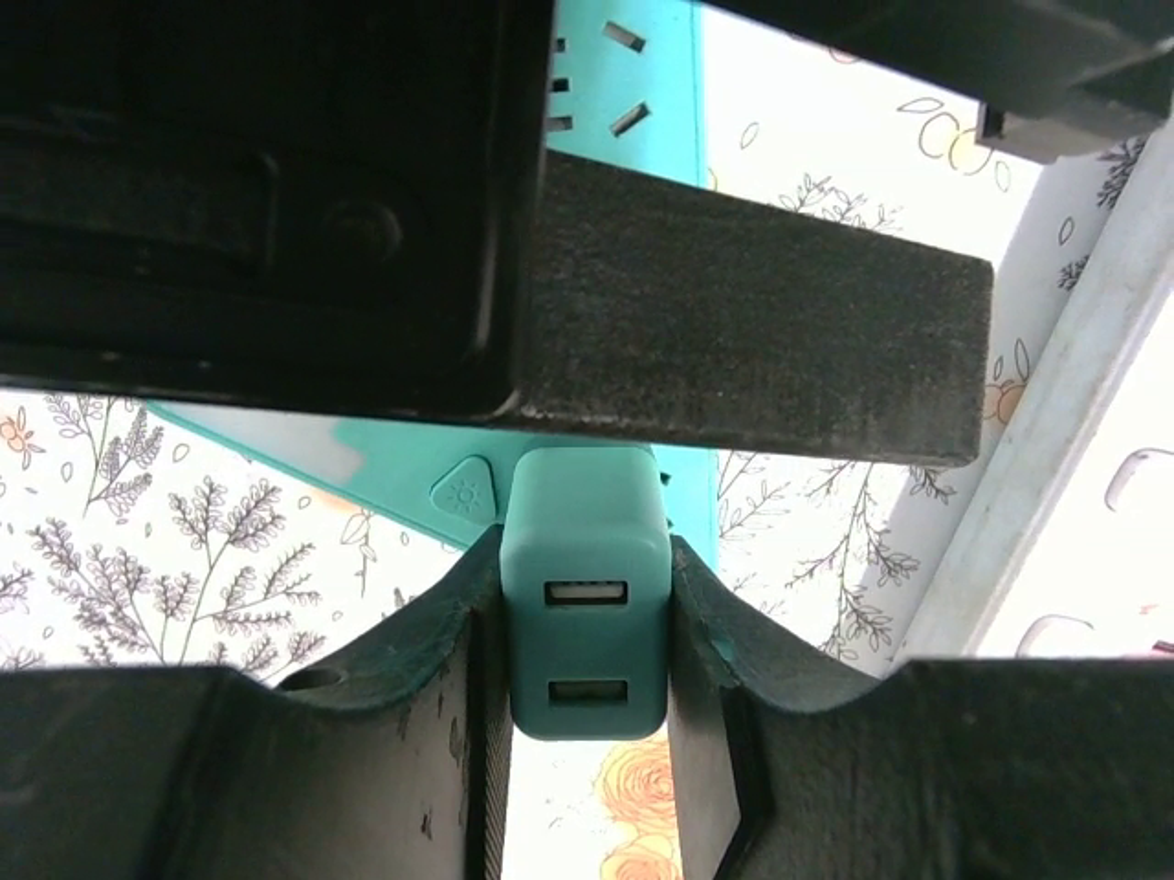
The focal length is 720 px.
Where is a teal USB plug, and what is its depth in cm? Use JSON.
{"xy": [584, 541], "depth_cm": 10.6}
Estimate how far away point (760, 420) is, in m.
0.06
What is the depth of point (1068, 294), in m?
0.16
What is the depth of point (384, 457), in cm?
14.7
